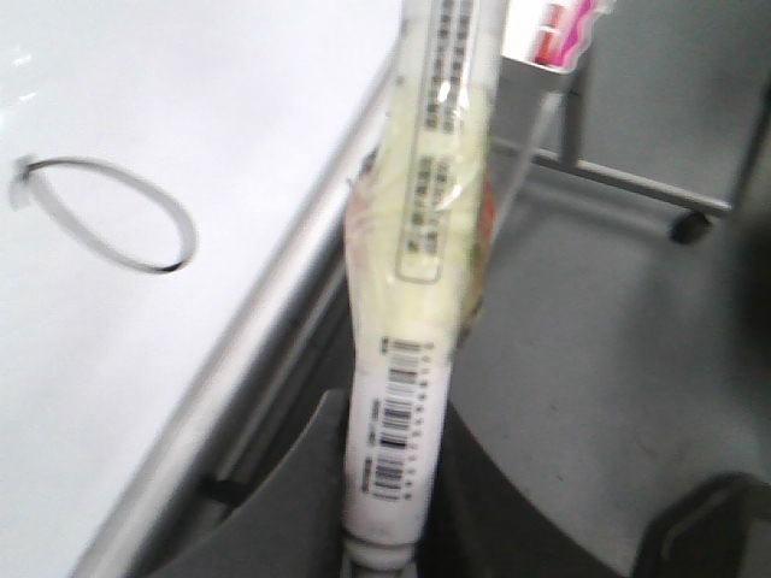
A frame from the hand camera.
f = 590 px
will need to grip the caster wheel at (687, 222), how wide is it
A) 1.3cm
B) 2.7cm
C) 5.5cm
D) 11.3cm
C) 5.5cm
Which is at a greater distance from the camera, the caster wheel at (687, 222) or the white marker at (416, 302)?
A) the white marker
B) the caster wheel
B) the caster wheel
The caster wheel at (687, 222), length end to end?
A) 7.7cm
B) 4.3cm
A) 7.7cm
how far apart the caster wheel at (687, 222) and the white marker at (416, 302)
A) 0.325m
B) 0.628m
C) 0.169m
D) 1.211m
D) 1.211m
